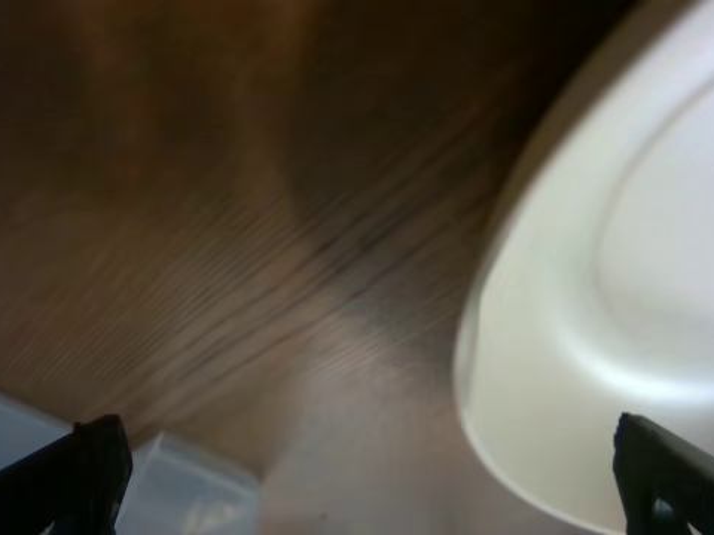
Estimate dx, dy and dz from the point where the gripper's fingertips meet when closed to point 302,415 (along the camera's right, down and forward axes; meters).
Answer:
(-0.024, 0.030, 0.116)

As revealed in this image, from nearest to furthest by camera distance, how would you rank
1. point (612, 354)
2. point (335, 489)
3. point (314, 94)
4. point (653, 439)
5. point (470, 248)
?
1. point (653, 439)
2. point (314, 94)
3. point (470, 248)
4. point (612, 354)
5. point (335, 489)

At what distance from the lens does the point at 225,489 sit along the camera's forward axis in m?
0.255

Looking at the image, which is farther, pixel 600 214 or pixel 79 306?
pixel 79 306

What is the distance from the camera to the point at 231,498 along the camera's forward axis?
261 millimetres

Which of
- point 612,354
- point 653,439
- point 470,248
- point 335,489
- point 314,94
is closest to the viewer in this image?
point 653,439

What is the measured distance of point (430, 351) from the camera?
176 millimetres

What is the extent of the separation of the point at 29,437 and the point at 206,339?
0.136 meters

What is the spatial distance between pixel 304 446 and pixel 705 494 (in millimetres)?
185

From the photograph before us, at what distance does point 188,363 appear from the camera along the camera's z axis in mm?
193

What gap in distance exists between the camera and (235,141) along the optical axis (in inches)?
4.99

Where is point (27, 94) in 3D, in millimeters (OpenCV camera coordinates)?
(-84, -44, 122)

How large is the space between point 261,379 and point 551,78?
15.0 cm

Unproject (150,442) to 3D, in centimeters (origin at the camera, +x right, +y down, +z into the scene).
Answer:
(-10.2, 8.6, 23.8)

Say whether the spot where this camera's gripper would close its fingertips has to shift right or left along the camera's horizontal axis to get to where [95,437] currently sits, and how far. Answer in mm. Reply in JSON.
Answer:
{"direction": "left", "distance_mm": 46}

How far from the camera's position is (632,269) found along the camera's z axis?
143mm

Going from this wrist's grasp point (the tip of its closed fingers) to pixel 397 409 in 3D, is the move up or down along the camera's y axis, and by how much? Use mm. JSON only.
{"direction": "down", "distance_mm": 25}

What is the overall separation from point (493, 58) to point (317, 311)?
0.096 m

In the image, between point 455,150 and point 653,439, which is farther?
point 455,150

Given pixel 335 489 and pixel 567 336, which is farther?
pixel 335 489

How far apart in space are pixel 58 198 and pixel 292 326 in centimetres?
8.3

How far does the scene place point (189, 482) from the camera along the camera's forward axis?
9.76 inches

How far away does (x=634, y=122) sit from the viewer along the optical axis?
112 millimetres

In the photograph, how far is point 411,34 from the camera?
0.346 ft

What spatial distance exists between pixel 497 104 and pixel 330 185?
0.156ft

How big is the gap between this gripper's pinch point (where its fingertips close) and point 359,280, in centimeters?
6.8

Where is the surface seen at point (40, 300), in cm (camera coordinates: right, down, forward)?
(-11.5, 1.2, 17.5)
